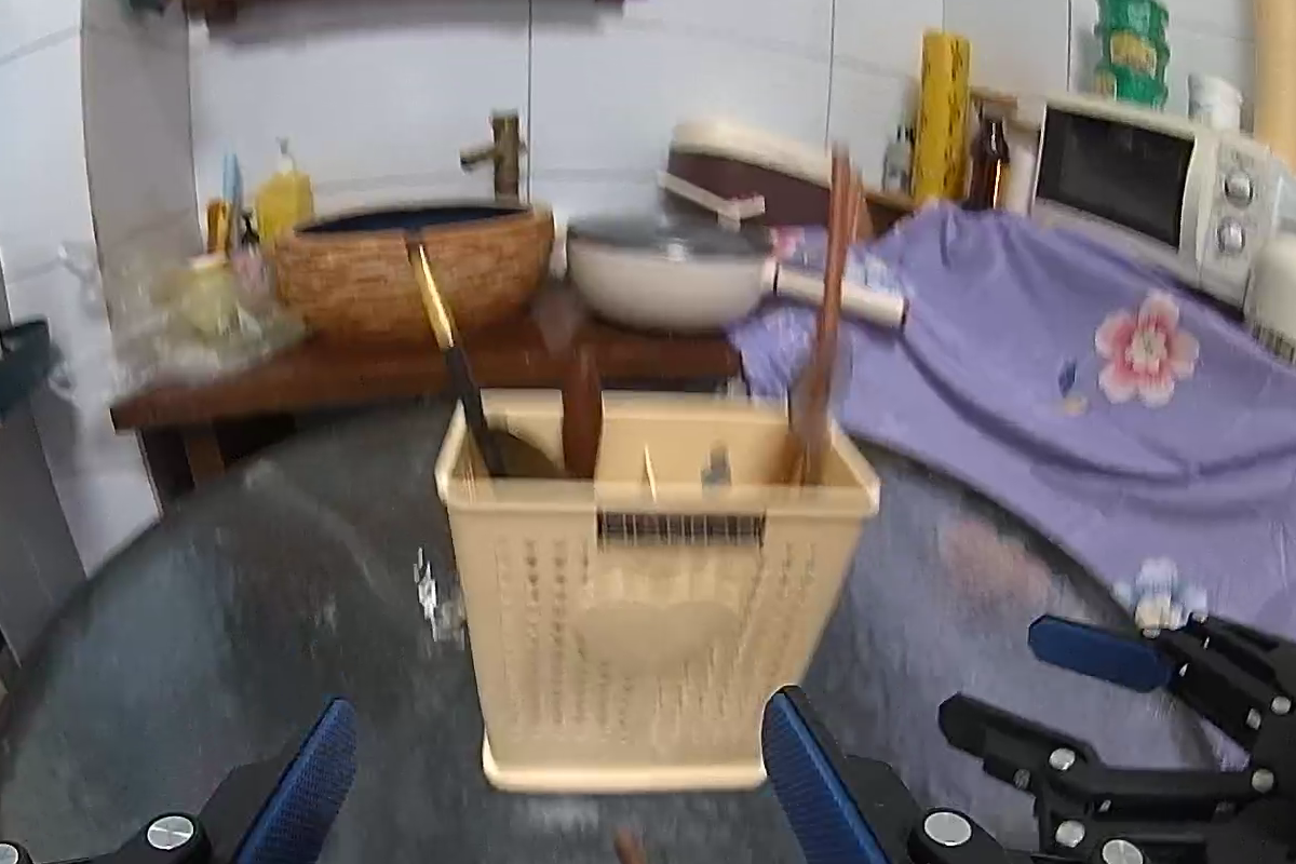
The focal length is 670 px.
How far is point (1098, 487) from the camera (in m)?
0.597
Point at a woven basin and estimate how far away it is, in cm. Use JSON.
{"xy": [345, 274], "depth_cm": 69.9}
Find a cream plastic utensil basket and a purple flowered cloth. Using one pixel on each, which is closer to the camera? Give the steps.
Cream plastic utensil basket: pixel (645, 606), depth ~ 21.8 cm
Purple flowered cloth: pixel (1047, 372), depth ~ 71.3 cm
Depths: 21.8 < 71.3
Closer: cream plastic utensil basket
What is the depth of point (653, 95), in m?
1.001
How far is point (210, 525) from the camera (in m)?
0.455
